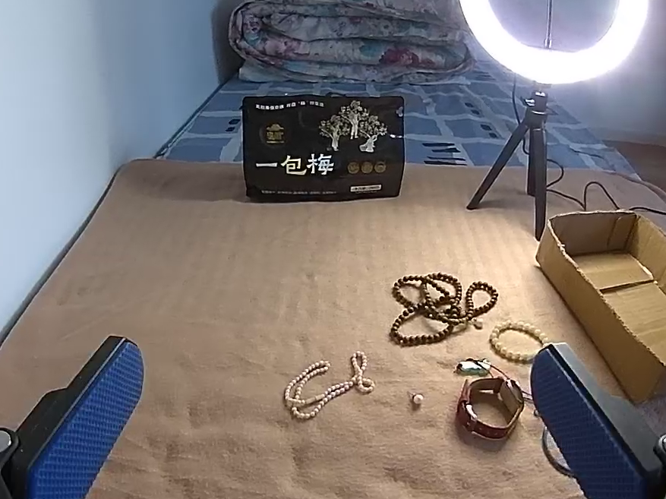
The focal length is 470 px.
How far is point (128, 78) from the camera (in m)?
0.75
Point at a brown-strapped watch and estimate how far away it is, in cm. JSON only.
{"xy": [502, 390], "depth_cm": 38.4}
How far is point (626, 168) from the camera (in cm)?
86.3
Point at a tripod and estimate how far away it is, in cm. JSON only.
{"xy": [531, 123], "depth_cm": 60.5}
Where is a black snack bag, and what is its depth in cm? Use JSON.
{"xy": [307, 147], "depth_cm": 66.8}
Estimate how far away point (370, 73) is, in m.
1.32
